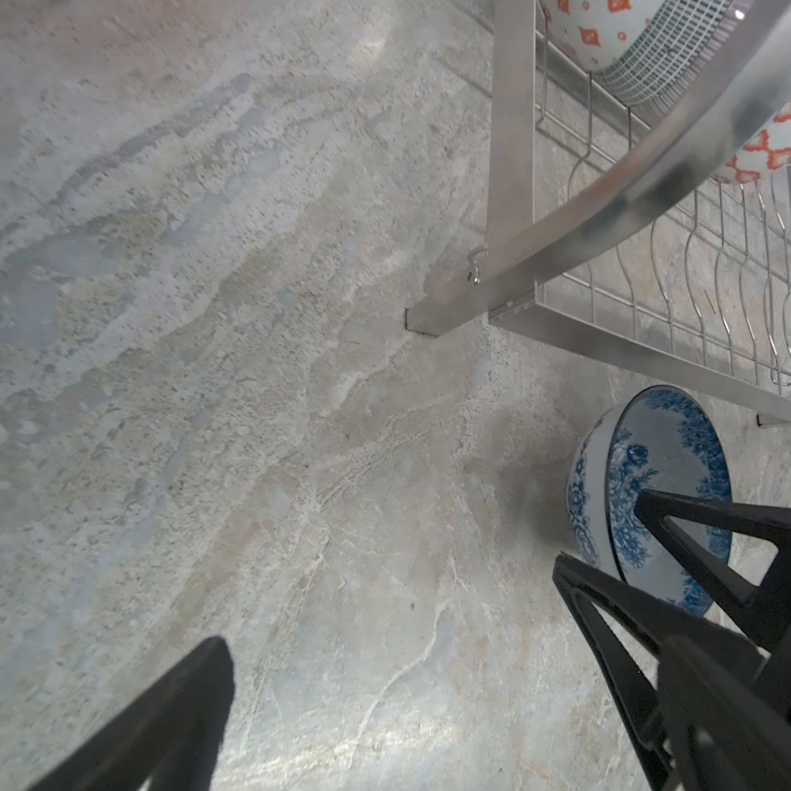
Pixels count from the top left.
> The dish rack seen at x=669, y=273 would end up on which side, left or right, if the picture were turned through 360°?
right
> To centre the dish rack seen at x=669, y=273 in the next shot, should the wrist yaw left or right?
right
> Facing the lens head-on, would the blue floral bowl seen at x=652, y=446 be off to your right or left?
left
